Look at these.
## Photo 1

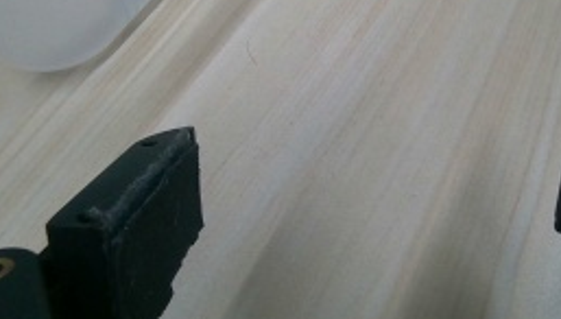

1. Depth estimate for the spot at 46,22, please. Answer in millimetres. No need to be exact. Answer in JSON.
{"value_mm": 134}
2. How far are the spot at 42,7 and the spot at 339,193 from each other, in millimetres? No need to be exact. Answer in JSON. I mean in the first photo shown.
{"value_mm": 93}
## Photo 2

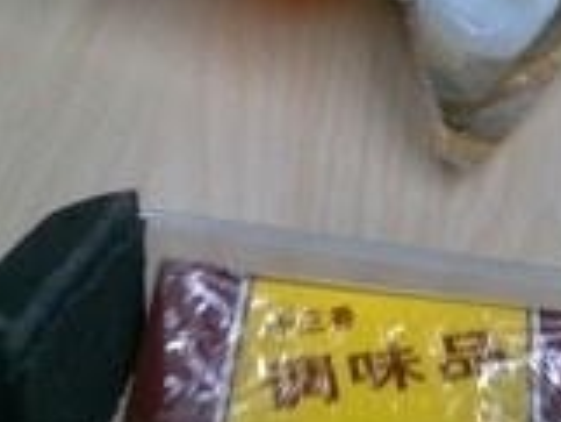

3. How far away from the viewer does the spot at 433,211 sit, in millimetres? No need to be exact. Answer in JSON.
{"value_mm": 253}
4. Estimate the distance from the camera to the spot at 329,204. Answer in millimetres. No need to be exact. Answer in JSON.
{"value_mm": 255}
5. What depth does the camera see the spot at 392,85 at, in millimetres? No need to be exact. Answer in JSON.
{"value_mm": 283}
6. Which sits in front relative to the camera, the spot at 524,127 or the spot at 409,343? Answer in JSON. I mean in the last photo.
{"value": "spot at 409,343"}
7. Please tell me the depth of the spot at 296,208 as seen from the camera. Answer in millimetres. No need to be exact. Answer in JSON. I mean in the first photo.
{"value_mm": 135}
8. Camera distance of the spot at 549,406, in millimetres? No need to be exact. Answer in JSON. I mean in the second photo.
{"value_mm": 88}
